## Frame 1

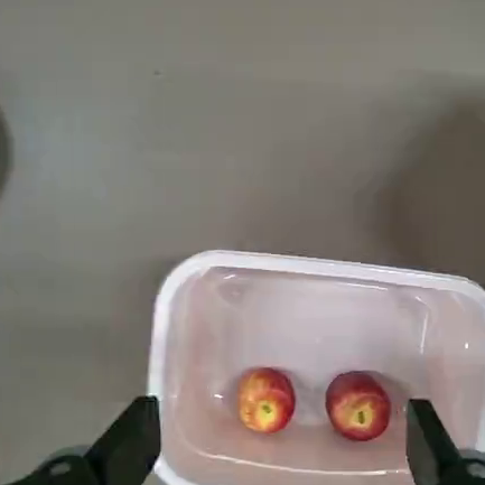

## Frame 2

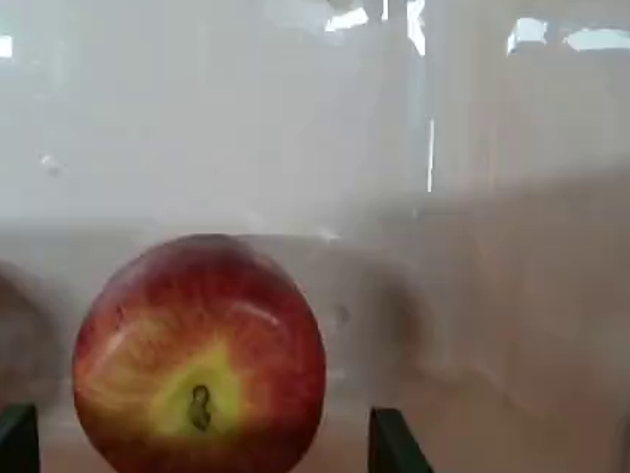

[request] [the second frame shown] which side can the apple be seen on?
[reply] left
